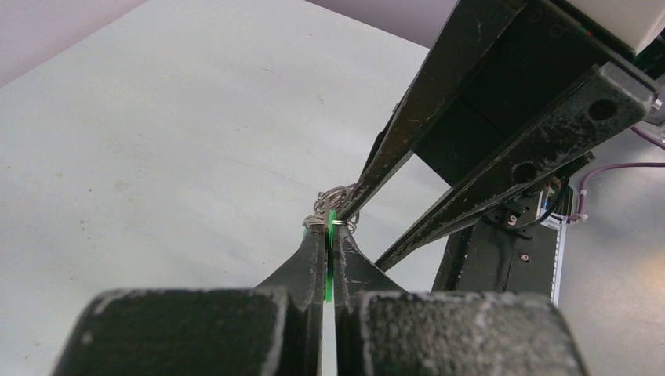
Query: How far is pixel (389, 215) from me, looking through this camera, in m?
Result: About 0.477 meters.
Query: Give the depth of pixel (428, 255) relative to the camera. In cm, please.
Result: About 45.2 centimeters.
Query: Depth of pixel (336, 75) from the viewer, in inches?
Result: About 24.5 inches.
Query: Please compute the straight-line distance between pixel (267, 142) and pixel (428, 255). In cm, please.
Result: About 28.7 centimeters.
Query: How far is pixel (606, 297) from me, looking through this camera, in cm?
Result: About 44.4 centimeters.
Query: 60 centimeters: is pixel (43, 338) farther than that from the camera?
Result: No.
